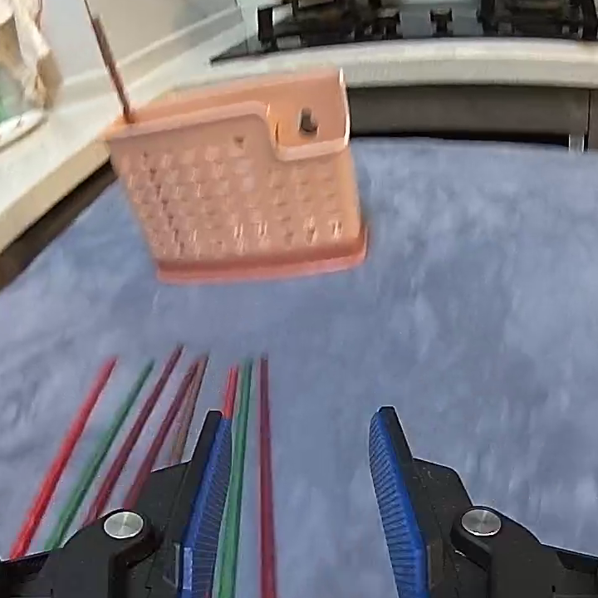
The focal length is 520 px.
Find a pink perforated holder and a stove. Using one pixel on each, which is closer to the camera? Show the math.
Pink perforated holder: pixel (238, 178), depth ≈ 36.6 cm
Stove: pixel (349, 17), depth ≈ 92.5 cm
Depths: 36.6 < 92.5
Closer to the camera: pink perforated holder
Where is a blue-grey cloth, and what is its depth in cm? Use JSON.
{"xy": [552, 321], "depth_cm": 32.3}
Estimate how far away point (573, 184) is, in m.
0.447
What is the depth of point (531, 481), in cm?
24.1
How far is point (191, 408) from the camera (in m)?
0.326
